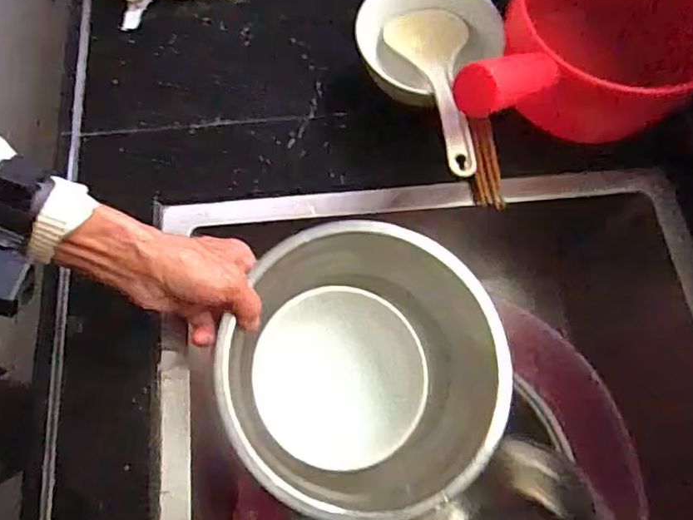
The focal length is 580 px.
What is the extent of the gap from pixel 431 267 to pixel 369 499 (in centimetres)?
17.5

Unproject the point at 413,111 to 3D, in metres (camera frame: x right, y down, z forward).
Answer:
(0.061, -0.137, 0.528)

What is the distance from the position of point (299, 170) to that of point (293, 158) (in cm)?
1.2

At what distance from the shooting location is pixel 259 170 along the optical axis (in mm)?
512

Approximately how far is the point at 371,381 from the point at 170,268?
16.7 cm

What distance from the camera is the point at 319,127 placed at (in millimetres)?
527

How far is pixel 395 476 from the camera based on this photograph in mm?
443

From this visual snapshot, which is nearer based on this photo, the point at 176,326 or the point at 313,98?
the point at 176,326

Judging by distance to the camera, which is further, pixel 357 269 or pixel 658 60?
pixel 658 60

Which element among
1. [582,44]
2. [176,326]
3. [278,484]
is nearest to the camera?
[278,484]

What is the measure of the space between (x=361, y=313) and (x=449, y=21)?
28.7 centimetres

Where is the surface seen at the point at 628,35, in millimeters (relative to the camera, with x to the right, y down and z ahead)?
(271, -218, 564)

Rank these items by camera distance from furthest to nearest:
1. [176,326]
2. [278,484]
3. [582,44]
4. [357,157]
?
[582,44] → [357,157] → [176,326] → [278,484]

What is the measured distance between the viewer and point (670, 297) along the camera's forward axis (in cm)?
67.9

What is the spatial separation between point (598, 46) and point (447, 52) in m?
0.159

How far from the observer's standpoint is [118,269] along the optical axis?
1.239ft

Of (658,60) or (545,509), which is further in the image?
(658,60)

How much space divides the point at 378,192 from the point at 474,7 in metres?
0.190

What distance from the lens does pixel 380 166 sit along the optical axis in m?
0.519

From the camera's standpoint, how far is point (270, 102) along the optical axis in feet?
1.765

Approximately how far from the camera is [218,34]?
21.98 inches

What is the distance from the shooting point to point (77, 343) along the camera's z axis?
1.759 feet

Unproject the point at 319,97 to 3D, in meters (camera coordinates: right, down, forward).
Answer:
(-0.027, -0.155, 0.540)
